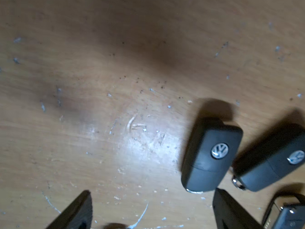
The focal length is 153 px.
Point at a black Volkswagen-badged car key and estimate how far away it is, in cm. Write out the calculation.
Position in the image: (212, 154)
Endpoints: (186, 148), (230, 165)
Size in the image = sqrt((230 - 186)^2 + (165 - 148)^2) = 47 px
Actual size ≈ 3.5 cm
Distance = focal length * actual size / size in the image = 153 * 3.5 / 47 = 11.4 cm
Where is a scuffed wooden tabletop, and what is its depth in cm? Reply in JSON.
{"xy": [68, 66], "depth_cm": 9.6}
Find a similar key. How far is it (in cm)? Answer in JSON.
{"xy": [275, 159], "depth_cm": 12.2}
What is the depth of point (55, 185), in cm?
13.7
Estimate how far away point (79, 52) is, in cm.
9.3
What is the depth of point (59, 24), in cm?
8.7
